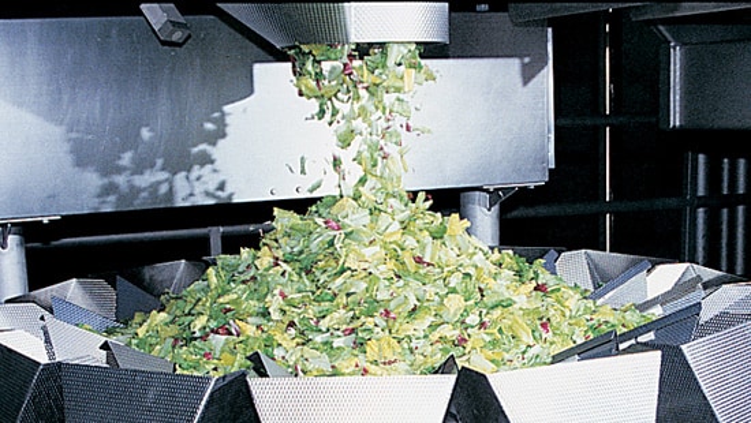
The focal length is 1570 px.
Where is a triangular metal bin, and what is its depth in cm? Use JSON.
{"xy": [600, 266], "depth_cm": 368.9}
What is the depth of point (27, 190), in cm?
336.4
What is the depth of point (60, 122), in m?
3.400
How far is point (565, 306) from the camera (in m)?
3.314
